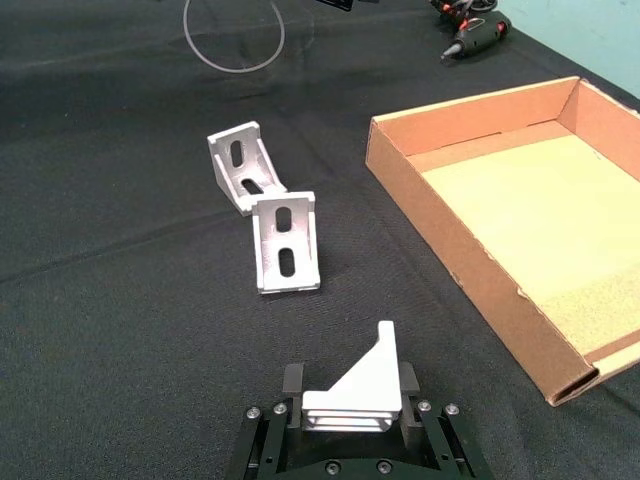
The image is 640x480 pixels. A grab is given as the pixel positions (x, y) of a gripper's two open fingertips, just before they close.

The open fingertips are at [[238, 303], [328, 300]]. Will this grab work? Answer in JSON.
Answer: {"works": false, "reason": "misses"}

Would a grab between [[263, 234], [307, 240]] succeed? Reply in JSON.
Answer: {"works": false, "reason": "too_narrow"}

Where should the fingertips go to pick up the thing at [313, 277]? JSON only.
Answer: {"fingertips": [[236, 258], [334, 249]]}

